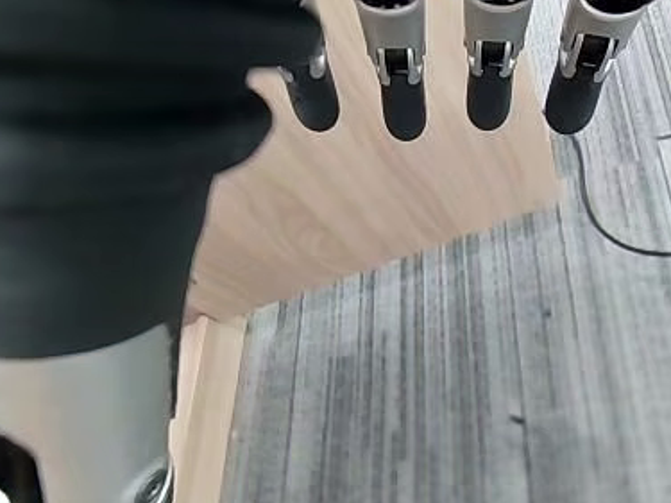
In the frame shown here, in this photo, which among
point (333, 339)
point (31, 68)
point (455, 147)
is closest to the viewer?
point (31, 68)

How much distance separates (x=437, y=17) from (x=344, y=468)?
44.9 centimetres

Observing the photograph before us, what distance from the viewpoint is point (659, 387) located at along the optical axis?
498 millimetres

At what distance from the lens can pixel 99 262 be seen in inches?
2.48

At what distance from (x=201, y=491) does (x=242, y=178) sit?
35.2cm

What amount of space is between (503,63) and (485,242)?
506 millimetres

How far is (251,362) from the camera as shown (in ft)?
2.375

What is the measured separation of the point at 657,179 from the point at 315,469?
484mm

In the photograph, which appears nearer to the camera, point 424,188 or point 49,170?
point 49,170

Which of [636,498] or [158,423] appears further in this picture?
[636,498]

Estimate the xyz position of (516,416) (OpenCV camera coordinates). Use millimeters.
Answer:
(178, 162, 544)

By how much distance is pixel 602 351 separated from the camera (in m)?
0.534

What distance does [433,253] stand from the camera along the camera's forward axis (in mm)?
676

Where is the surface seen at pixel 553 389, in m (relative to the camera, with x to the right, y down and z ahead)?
(0.214, 0.136, 0.540)

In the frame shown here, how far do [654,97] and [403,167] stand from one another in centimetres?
34.3

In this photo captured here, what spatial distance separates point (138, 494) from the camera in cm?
8.3

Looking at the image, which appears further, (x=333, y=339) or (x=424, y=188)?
(x=333, y=339)

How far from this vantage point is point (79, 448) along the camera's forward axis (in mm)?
73

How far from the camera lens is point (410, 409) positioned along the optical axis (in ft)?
1.959

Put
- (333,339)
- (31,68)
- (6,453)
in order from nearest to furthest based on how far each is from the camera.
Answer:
(31,68) < (6,453) < (333,339)

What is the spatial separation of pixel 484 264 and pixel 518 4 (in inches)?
20.55

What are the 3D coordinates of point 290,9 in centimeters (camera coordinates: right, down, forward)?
(-0.5, -2.8, 6.6)

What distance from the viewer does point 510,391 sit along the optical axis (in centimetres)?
55.8
